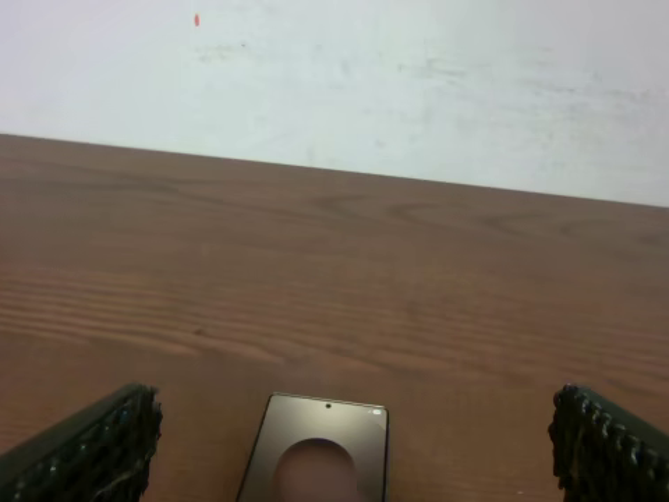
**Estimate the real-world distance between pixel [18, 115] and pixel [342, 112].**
0.416 m.

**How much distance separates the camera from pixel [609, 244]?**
0.505 m.

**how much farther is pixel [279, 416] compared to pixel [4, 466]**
0.210 m.

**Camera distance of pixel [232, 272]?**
0.403 m.

